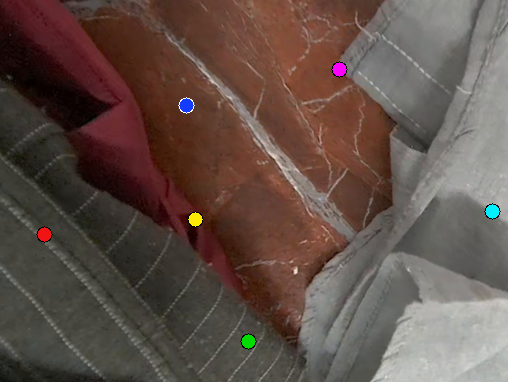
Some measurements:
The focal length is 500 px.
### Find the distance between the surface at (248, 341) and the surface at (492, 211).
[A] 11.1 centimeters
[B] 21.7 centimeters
A

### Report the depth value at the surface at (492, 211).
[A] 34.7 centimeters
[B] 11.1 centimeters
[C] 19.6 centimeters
C

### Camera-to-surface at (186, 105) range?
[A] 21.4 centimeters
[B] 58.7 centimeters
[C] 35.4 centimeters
A

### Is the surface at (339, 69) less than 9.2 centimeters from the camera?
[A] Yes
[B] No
B

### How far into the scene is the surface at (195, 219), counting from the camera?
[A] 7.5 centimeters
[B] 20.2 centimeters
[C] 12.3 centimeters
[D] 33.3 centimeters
B

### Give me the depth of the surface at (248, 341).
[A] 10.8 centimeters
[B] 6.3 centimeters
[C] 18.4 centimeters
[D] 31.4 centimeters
C

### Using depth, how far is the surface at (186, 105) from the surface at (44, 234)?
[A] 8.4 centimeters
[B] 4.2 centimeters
A

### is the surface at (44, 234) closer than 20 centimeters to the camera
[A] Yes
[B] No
A

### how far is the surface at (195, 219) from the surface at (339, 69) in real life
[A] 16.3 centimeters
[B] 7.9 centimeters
B

